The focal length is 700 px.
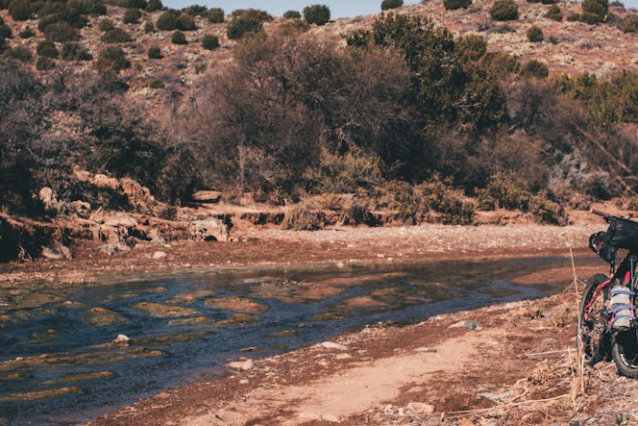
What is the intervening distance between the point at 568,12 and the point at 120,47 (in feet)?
130

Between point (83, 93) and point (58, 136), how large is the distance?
4085mm

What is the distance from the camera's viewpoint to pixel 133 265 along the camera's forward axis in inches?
670

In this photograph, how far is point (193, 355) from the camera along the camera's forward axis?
9573mm

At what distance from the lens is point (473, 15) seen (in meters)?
62.0

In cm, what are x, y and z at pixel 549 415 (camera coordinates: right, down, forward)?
(192, 170, 575)

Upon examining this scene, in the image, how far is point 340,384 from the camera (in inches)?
306

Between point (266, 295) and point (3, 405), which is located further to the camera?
point (266, 295)

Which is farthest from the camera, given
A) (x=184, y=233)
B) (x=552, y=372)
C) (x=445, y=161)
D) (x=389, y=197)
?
(x=445, y=161)

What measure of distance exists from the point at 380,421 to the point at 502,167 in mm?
25658

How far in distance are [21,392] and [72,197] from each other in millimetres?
12699

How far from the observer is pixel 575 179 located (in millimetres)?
31768

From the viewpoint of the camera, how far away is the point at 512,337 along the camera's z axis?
31.6 feet

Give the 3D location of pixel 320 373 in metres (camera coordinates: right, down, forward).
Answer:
(0.02, 1.90, 8.30)

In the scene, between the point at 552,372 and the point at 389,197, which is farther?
the point at 389,197

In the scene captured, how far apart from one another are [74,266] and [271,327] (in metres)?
7.24

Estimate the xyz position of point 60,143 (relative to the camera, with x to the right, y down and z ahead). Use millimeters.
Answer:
(-7401, -1988, 20580)

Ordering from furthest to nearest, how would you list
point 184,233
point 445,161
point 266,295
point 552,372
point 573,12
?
point 573,12, point 445,161, point 184,233, point 266,295, point 552,372

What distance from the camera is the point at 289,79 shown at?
2831cm

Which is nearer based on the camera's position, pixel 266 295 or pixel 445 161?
pixel 266 295

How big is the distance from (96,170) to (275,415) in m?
16.7

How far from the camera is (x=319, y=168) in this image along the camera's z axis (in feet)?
87.2

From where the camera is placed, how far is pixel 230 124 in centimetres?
2697
